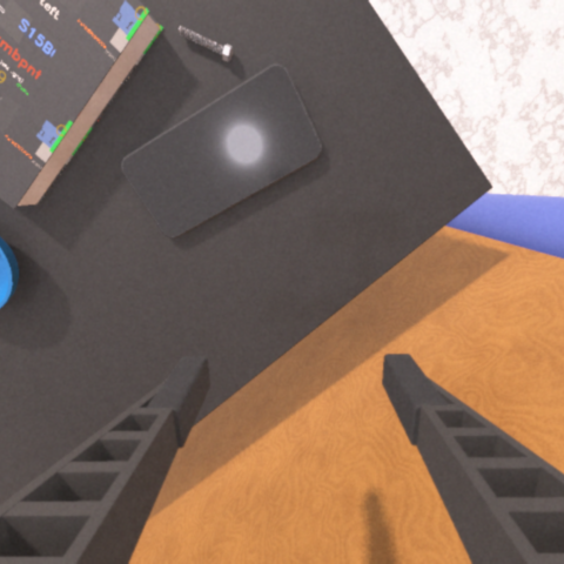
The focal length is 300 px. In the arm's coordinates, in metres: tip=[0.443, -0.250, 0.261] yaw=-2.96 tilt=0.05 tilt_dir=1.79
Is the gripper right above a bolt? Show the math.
Bolt: pixel (207, 42)
Spot straight below the gripper: (293, 263)
Error right in the picture ≈ -0.063 m
Error up in the picture ≈ 0.173 m
Picture right, in the arm's axes = (cos(yaw), sin(yaw)) = (cos(-2.96), sin(-2.96)) = (-0.984, -0.181)
Picture up, in the arm's axes = (-sin(yaw), cos(yaw)) = (0.181, -0.984)
Move = error right · picture right + error up · picture up = -0.063 · (-0.984, -0.181) + 0.173 · (0.181, -0.984) = (0.093, -0.159) m
Goal = tip + move = (0.443, -0.250) + (0.093, -0.159) = (0.536, -0.409) m
Distance to move = √(0.093² + (-0.159)²) = 0.184 m
Lined up (within 0.02 m)? 0.184 ≥ 0.02, so no
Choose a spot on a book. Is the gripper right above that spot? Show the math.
Book: pixel (21, 82)
Spot straight below the gripper: (293, 263)
Error right in the picture ≈ -0.196 m
Error up in the picture ≈ 0.145 m
Picture right, in the arm's axes = (cos(yaw), sin(yaw)) = (cos(-2.96), sin(-2.96)) = (-0.984, -0.181)
Picture up, in the arm's axes = (-sin(yaw), cos(yaw)) = (0.181, -0.984)
Move = error right · picture right + error up · picture up = -0.196 · (-0.984, -0.181) + 0.145 · (0.181, -0.984) = (0.219, -0.107) m
Goal = tip + move = (0.443, -0.250) + (0.219, -0.107) = (0.662, -0.357) m
Distance to move = √(0.219² + (-0.107)²) = 0.244 m
Lined up (within 0.02 m)? 0.244 ≥ 0.02, so no
